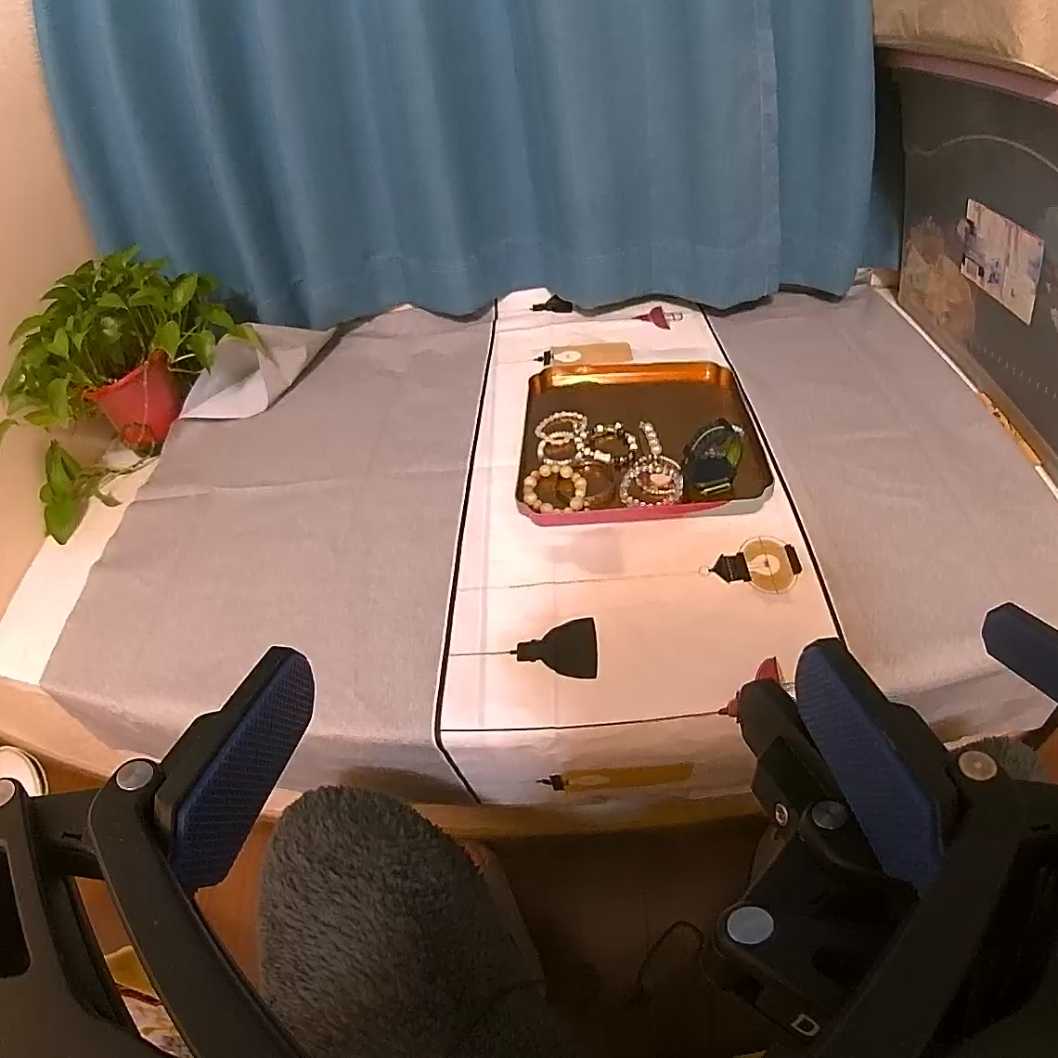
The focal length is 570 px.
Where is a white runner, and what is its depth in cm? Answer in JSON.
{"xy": [621, 594], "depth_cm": 46.8}
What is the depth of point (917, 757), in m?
0.064
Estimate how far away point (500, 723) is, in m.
0.391
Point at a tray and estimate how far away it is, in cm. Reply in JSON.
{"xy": [728, 389], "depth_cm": 67.1}
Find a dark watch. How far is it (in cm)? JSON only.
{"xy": [712, 454], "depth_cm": 55.3}
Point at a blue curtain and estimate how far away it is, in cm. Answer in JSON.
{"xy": [454, 84], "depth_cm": 63.1}
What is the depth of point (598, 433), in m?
0.624
